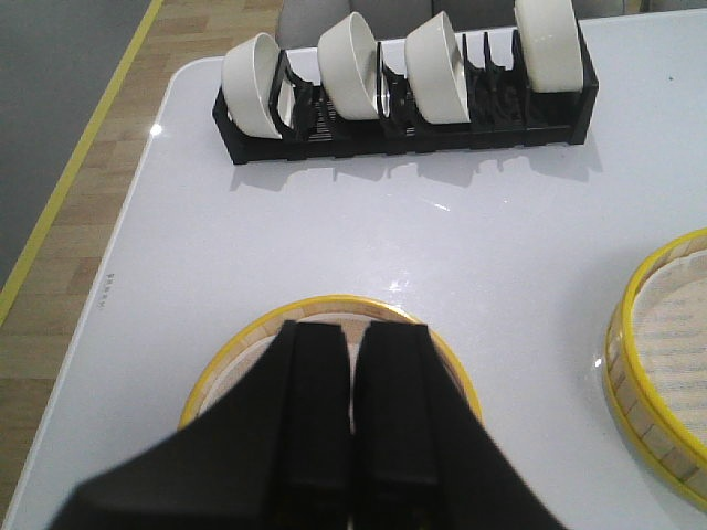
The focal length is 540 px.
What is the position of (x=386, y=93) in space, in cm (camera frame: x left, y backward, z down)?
(-3.7, -64.0, -17.4)

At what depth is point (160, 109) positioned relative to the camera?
73.4 centimetres

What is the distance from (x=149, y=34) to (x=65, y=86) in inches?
22.76

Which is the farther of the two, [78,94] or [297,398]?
[78,94]

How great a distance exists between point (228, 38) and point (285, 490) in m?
2.42

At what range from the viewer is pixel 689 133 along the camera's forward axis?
0.58 meters

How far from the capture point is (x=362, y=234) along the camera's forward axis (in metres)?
0.56

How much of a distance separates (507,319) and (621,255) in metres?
0.13

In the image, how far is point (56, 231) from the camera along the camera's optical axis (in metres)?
1.72

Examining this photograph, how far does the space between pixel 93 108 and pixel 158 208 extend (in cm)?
167.5

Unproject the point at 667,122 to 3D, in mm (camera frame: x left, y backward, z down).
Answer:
(-341, -595, -129)

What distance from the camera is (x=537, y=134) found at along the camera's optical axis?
589 millimetres

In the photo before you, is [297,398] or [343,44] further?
[343,44]

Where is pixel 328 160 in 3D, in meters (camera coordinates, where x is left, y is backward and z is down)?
(0.030, -0.634, -0.094)

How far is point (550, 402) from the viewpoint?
1.428ft

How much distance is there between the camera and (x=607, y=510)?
38.6cm

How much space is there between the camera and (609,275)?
1.624ft

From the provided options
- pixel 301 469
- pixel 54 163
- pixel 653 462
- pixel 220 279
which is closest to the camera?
pixel 301 469

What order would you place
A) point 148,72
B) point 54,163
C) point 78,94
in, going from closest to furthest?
point 54,163, point 78,94, point 148,72

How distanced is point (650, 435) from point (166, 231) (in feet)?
1.62

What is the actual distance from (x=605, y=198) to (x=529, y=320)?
16.4 centimetres

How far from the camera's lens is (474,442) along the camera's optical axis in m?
0.08

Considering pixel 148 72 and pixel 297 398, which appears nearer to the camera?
pixel 297 398
